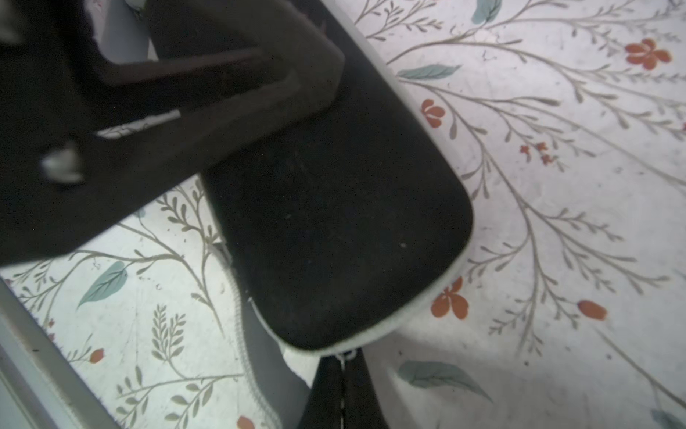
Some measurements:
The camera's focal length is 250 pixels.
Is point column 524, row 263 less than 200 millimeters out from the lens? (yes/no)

yes

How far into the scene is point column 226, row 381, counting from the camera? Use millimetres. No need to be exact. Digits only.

108

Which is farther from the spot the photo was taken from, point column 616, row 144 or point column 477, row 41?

point column 477, row 41

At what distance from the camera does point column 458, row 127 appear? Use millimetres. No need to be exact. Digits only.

111

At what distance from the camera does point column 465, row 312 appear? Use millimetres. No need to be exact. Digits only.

95

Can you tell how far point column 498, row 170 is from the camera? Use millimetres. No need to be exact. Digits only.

103

